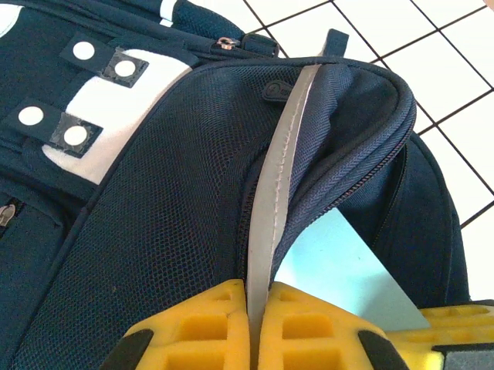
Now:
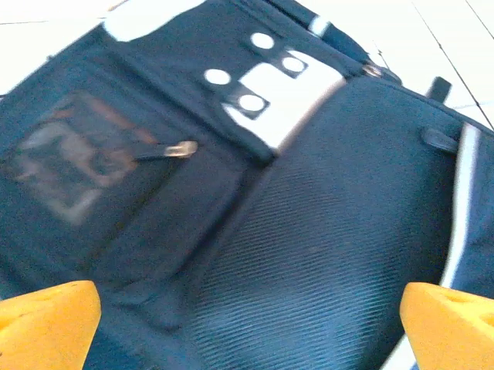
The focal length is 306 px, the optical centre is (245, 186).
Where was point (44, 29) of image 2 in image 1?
out of view
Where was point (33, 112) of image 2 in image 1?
out of view
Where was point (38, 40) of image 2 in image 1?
out of view
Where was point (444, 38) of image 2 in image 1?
out of view
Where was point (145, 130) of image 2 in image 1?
out of view
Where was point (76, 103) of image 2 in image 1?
out of view
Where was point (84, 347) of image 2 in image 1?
on the gripper
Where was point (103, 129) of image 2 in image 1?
out of view
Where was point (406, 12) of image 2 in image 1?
out of view
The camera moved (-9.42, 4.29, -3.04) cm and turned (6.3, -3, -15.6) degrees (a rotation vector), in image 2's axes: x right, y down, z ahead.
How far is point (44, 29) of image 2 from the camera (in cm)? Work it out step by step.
In image 1: out of view, so can't triangulate
Depth ≈ 33.9 cm
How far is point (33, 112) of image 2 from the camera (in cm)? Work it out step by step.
In image 1: out of view, so can't triangulate
Depth ≈ 21.9 cm
